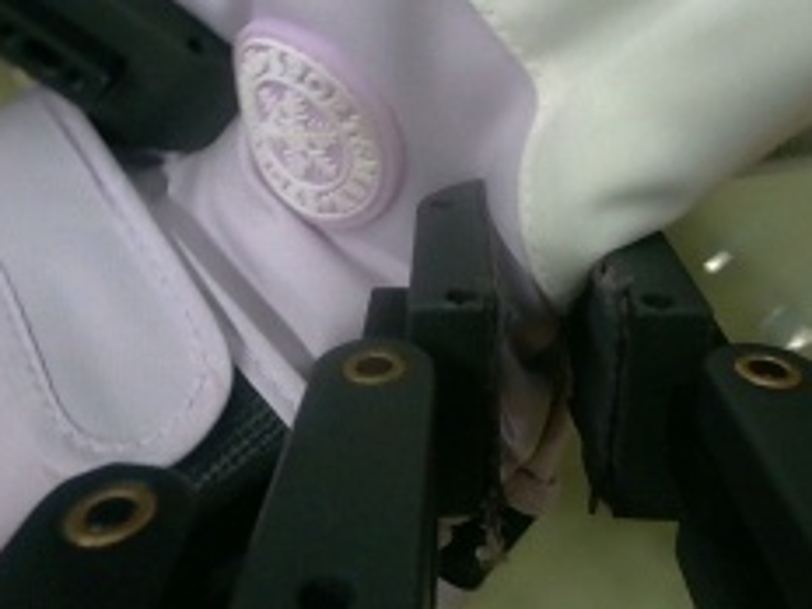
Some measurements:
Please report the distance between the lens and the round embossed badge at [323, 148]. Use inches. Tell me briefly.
From the viewpoint of this photo, the round embossed badge at [323, 148] is 3.7 inches away.

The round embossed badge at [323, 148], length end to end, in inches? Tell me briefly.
The physical length of the round embossed badge at [323, 148] comes to roughly 1.0 inches.

